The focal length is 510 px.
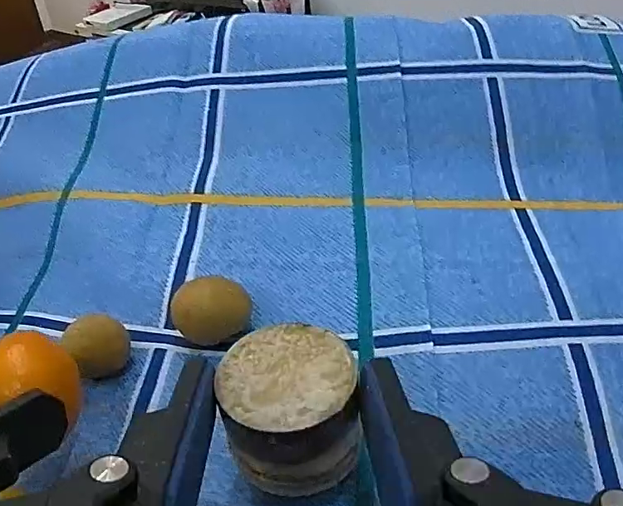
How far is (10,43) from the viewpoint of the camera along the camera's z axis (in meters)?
3.463

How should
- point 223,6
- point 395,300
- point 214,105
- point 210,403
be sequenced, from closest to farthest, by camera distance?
point 210,403, point 395,300, point 214,105, point 223,6

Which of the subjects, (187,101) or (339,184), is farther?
(187,101)

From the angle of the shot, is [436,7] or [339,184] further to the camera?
[436,7]

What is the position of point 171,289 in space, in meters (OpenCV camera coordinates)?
(-0.059, 0.016, 0.210)

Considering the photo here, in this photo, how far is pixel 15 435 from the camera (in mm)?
106

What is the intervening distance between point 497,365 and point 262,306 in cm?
9.1

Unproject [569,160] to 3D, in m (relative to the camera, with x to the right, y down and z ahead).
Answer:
(0.132, -0.046, 0.234)

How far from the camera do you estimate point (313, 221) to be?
0.229m

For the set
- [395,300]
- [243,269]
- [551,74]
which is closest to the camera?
[395,300]

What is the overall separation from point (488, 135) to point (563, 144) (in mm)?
41

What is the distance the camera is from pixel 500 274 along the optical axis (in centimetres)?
19.4

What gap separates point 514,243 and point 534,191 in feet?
0.135

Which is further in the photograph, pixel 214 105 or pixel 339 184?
pixel 214 105

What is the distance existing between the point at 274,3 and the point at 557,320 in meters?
1.533

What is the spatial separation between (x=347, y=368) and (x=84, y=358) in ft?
0.343

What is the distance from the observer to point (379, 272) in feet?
0.667

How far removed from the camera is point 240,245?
0.735 ft

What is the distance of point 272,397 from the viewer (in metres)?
0.114

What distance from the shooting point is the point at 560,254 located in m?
0.197

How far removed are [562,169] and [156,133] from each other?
21.9cm

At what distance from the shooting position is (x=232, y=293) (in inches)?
7.23

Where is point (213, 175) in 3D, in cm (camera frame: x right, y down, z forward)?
(-5.0, -3.9, 25.4)
